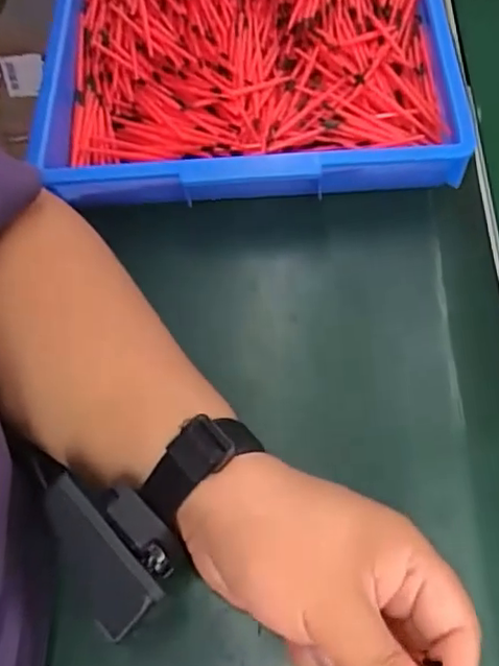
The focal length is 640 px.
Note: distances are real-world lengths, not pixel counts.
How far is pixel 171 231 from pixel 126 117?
88mm

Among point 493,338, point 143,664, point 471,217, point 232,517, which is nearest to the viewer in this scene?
point 232,517

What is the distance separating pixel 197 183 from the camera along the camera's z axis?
40.8cm

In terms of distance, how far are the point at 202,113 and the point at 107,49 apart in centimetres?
9.2

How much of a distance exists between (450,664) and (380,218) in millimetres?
284

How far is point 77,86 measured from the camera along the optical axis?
0.464 metres

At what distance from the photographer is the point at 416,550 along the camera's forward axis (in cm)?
27.7

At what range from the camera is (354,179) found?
420 millimetres

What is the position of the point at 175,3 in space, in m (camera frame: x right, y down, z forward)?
(-0.055, -0.247, 0.467)

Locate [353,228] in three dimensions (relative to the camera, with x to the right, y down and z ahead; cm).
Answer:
(7.5, -7.6, 45.2)

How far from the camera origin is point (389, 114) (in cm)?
43.0

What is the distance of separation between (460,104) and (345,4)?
5.08 inches

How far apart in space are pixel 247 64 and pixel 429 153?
16.5 cm

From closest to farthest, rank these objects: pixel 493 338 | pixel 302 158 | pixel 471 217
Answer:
pixel 302 158, pixel 471 217, pixel 493 338

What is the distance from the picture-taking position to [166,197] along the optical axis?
16.99 inches

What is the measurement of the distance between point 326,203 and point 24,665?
315mm

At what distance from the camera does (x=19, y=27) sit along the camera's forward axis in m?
1.471

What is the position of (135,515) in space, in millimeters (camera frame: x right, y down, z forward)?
(-48, 76, 281)

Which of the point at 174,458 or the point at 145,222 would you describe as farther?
the point at 145,222

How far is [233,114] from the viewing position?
0.442 m

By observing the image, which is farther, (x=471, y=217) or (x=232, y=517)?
(x=471, y=217)

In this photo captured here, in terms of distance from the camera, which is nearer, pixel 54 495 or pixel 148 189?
pixel 54 495

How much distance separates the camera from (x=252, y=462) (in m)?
0.290
